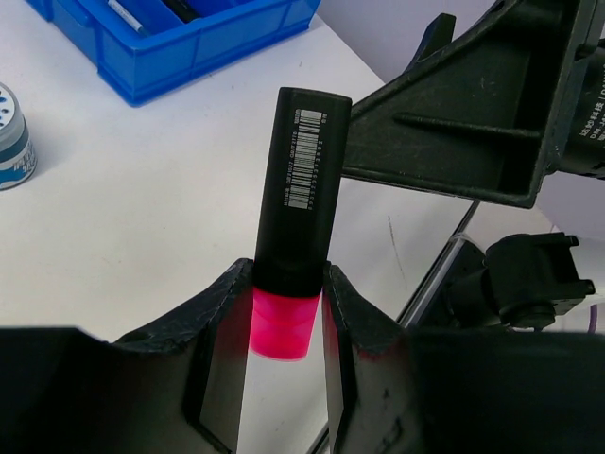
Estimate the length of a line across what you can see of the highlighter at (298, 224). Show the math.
Actual size ≈ 2.7 cm
Edges: (260, 219), (331, 230)
Size in pixels = √((331 - 260)² + (230 - 219)²) = 72 px
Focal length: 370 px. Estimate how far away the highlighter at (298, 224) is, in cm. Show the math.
Depth = focal length · actual size / size in pixels = 370 · 2.7 / 72 = 13.9 cm
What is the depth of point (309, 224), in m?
0.135
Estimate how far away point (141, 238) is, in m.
0.343
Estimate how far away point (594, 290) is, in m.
0.331
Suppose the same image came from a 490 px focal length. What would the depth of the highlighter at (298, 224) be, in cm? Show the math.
Depth = focal length · actual size / size in pixels = 490 · 2.7 / 72 = 18.4 cm
